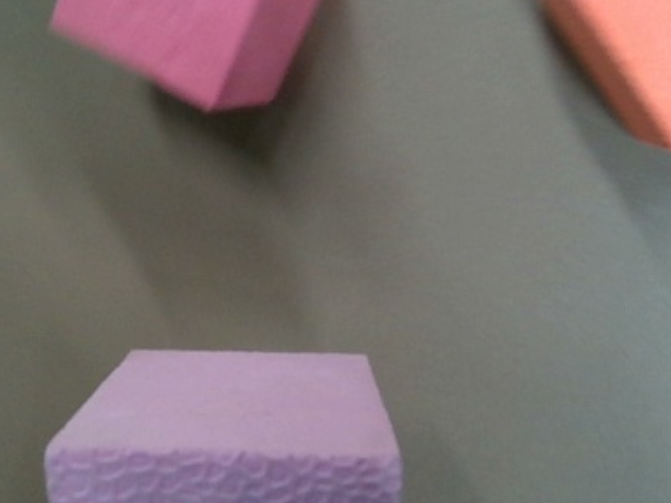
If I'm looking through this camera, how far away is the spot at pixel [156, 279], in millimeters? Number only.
287
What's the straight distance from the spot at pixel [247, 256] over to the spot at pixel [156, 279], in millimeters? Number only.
44
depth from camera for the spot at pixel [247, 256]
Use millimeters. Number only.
275
